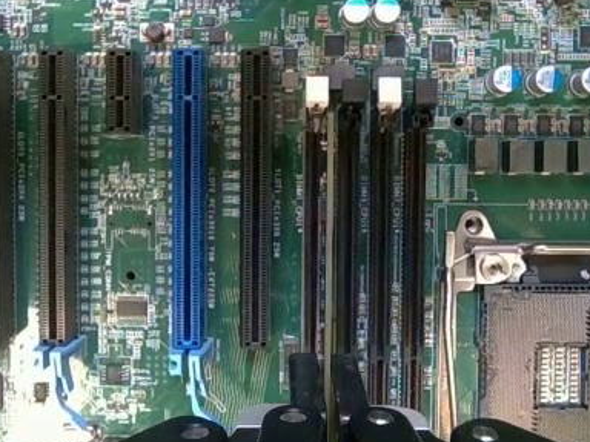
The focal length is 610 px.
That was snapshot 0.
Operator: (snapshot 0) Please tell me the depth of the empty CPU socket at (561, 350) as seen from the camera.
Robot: Its depth is about 19.2cm.
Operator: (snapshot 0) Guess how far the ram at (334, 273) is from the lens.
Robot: Approximately 18.9cm.
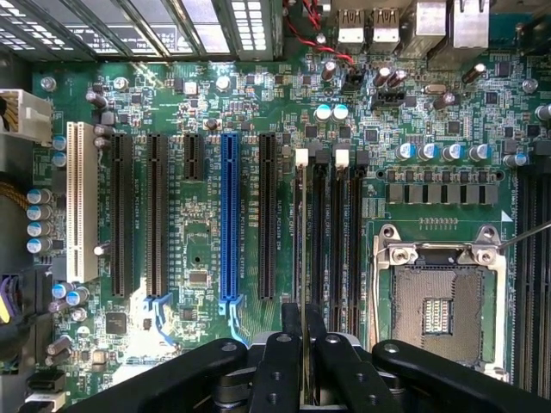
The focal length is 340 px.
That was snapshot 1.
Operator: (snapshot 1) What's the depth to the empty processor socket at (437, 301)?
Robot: It's 18.8cm away.
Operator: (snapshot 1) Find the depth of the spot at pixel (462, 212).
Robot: It's about 18.8cm away.
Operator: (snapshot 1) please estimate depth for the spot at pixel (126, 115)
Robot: About 19.1cm from the camera.
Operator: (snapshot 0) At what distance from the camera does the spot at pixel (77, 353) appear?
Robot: 19.3cm or so.
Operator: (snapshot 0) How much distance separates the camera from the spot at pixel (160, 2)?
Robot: Roughly 18.4cm from the viewpoint.
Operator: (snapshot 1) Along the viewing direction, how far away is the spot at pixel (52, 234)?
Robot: Somewhere near 19.2cm.
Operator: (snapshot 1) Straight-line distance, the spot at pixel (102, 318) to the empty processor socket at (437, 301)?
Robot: Just about 19.1cm.
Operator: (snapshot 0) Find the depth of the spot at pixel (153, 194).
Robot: Approximately 18.9cm.
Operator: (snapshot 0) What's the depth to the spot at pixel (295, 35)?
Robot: The camera is 18.6cm from the spot at pixel (295, 35).
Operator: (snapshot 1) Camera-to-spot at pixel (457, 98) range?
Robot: 18.7cm, roughly.
